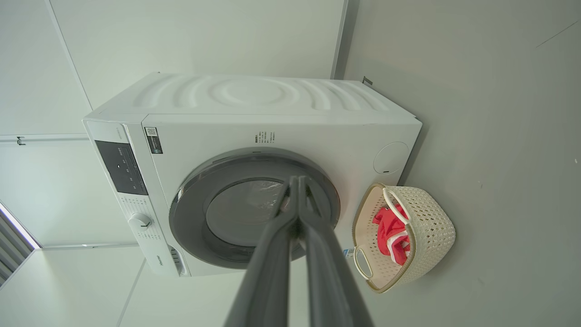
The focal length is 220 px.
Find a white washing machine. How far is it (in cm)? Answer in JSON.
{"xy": [202, 139], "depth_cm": 45.5}
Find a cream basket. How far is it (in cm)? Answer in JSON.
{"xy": [430, 230], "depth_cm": 44.8}
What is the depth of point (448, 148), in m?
0.51
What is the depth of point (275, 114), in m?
0.47
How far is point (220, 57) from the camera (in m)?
0.86
